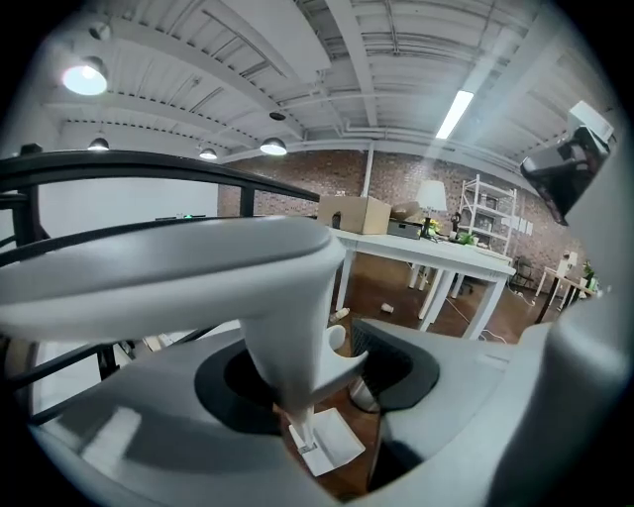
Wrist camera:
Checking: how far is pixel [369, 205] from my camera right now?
0.50 m
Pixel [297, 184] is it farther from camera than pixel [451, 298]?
Yes
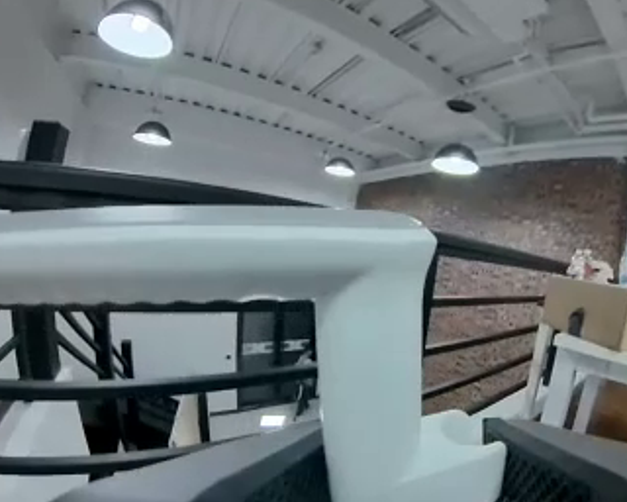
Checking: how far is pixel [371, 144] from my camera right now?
5.72 m
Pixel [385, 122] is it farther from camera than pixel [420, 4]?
Yes
